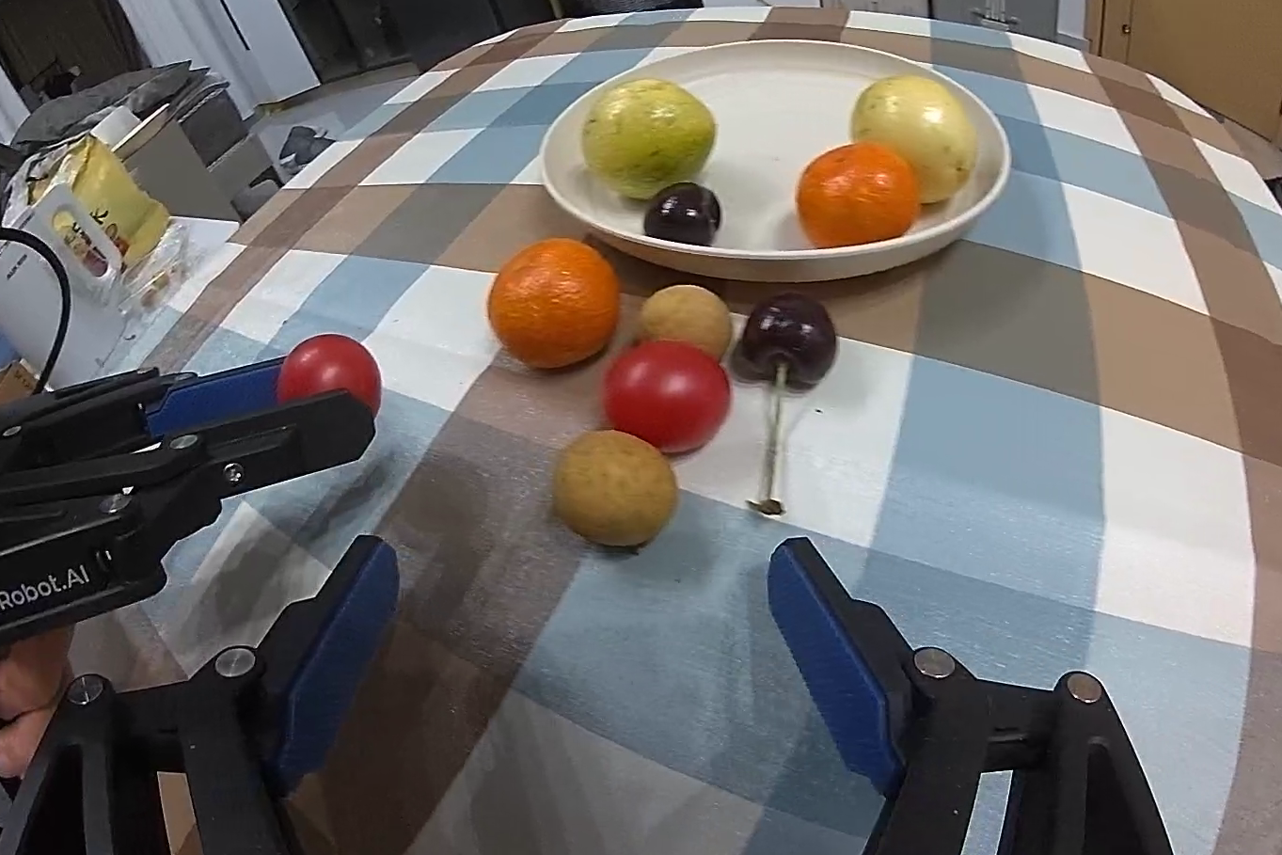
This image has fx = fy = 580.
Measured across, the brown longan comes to 0.026m.
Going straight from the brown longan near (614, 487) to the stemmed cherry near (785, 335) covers 0.054m.
